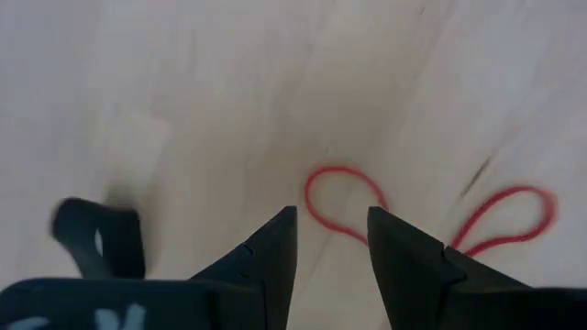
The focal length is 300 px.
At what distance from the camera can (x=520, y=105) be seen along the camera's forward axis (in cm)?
13.7

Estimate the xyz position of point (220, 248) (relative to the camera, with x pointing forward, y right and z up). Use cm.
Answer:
(14.9, -3.8, -4.1)

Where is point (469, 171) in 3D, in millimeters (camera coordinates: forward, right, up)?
(143, 84, -2)

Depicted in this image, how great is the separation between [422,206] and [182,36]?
0.138m

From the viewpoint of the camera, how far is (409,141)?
14.0 cm

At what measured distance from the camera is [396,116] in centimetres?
13.8

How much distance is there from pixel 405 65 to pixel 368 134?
0.114 ft

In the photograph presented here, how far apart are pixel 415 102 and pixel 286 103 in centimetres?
5.9

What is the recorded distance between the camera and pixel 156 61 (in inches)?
5.23

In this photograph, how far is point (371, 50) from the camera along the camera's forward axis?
0.132 meters

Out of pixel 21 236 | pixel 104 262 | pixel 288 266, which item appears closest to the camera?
pixel 288 266

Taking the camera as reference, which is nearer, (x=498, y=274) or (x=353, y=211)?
(x=498, y=274)

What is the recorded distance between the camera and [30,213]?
0.476 feet

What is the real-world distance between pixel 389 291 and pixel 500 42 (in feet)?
0.399

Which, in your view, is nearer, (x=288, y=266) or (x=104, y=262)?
(x=288, y=266)

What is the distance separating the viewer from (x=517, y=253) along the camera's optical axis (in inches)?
5.93

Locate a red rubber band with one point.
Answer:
[344, 199]

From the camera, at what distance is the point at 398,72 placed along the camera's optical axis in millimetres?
134
